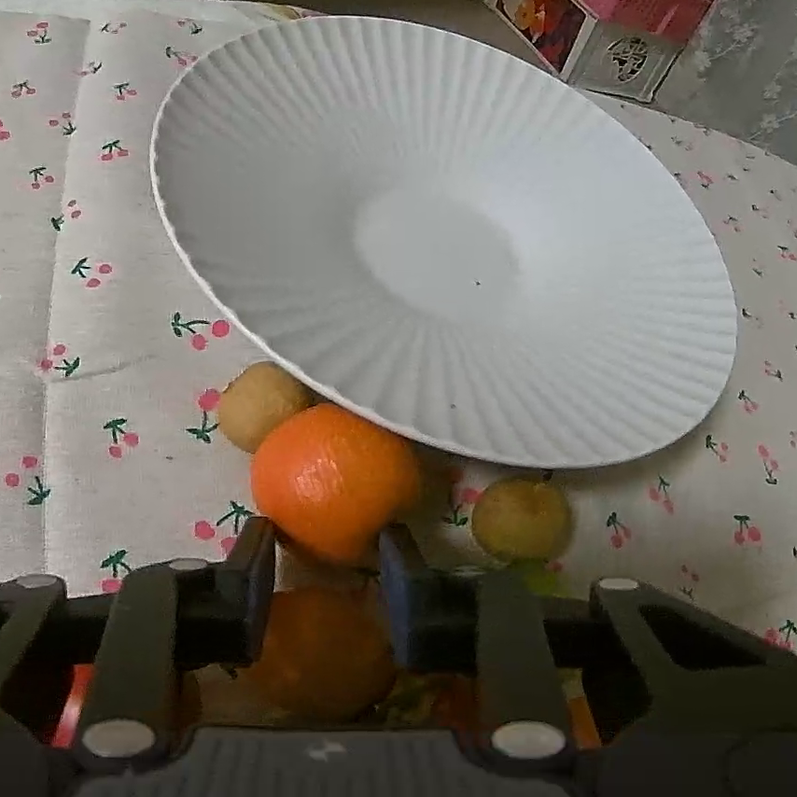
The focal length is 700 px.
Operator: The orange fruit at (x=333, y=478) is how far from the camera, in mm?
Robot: around 152 millimeters
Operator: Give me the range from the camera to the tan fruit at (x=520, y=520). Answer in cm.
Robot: around 17.6 centimeters
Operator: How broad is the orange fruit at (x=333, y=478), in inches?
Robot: around 1.4 inches
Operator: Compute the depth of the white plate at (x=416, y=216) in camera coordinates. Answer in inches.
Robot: around 9.9 inches
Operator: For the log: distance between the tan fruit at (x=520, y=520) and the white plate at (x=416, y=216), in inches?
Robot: around 4.9 inches
